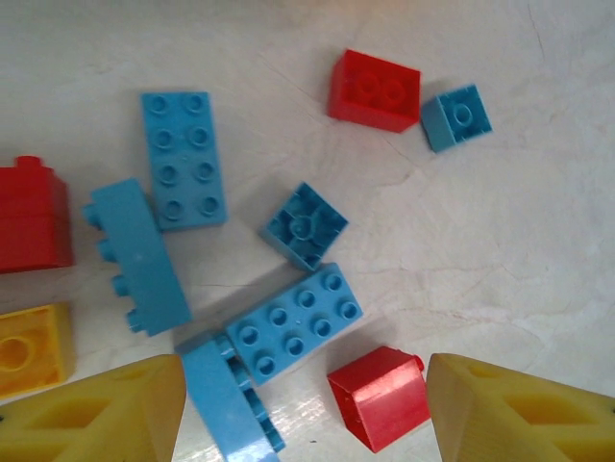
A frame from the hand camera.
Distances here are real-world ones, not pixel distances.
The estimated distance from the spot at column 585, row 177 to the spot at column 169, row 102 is 0.30 meters.
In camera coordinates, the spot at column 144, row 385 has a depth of 0.07 meters.
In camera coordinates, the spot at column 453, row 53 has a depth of 0.25 meters.
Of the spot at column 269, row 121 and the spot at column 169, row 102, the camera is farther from the spot at column 269, row 121.
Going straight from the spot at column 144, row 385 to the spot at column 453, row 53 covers 0.27 meters.
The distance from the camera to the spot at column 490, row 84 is 0.26 meters.
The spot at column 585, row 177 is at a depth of 0.28 meters.
